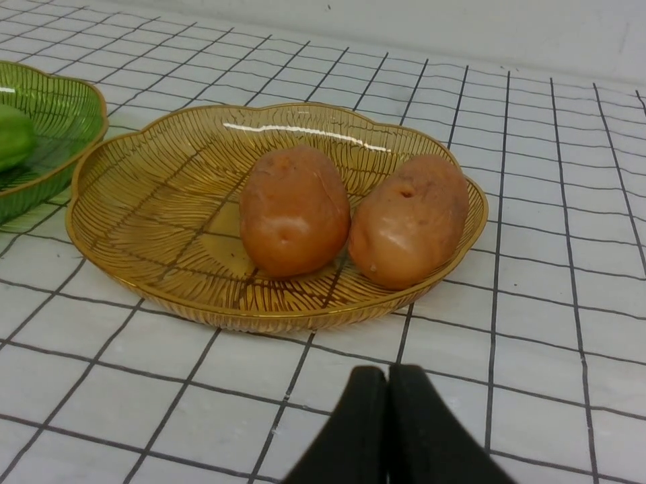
> I'm about to grab the potato @ (296, 210). How wide is it (millimetres)? A rough figure will do.
62
> depth check: the potato @ (296, 210) vs the amber plate @ (158, 179), which is farther
amber plate
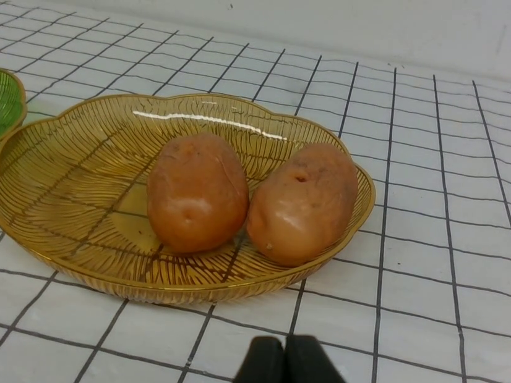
> depth check: the potato @ (197, 187) vs the amber plate @ (73, 159), which is farther
amber plate
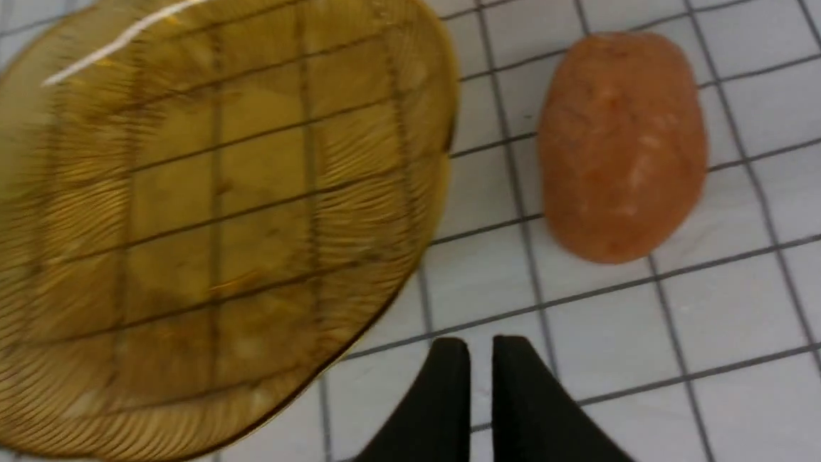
> depth check: the amber plate @ (220, 115) vs the potato @ (622, 135), which is farther
amber plate
